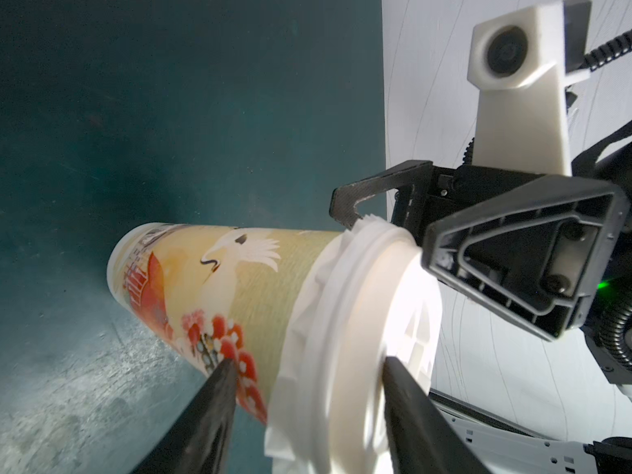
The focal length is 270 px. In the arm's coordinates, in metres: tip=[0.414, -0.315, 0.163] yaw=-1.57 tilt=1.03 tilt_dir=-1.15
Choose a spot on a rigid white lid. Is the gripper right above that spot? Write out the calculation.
Rigid white lid: pixel (370, 307)
Spot straight below the gripper: (131, 297)
Offset right in the image: about -0.001 m
Offset up in the image: about 0.029 m (measured parallel to the ground, though from here the point appears below the landing spot)
Image right, in the arm's axes = (cos(yaw), sin(yaw)) = (cos(-1.57), sin(-1.57)) = (0.001, -1.000)
Image up, in the arm's axes = (-sin(yaw), cos(yaw)) = (1.000, 0.001)
Move = offset right * image right + offset up * image up = -0.001 * (0.001, -1.000) + 0.029 * (1.000, 0.001) = (0.029, 0.001) m
New position = tip + move = (0.414, -0.315) + (0.029, 0.001) = (0.443, -0.314) m
Distance to move = sqrt(0.029^2 + 0.001^2) = 0.029 m
Lined up (within 0.02 m)? 0.029 >= 0.02, so no
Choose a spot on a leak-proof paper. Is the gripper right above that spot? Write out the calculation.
Leak-proof paper: pixel (293, 357)
Spot straight below the gripper: (131, 297)
Offset right in the image: about -0.015 m (measured parallel to the ground, though from here the point appears right of the landing spot)
Offset up in the image: about 0.016 m (measured parallel to the ground, though from here the point appears below the landing spot)
Image right, in the arm's axes = (cos(yaw), sin(yaw)) = (cos(-1.57), sin(-1.57)) = (0.001, -1.000)
Image up, in the arm's axes = (-sin(yaw), cos(yaw)) = (1.000, 0.001)
Move = offset right * image right + offset up * image up = -0.015 * (0.001, -1.000) + 0.016 * (1.000, 0.001) = (0.016, 0.015) m
New position = tip + move = (0.414, -0.315) + (0.016, 0.015) = (0.430, -0.300) m
Distance to move = sqrt(0.016^2 + 0.015^2) = 0.022 m
Lined up (within 0.02 m)? 0.022 >= 0.02, so no
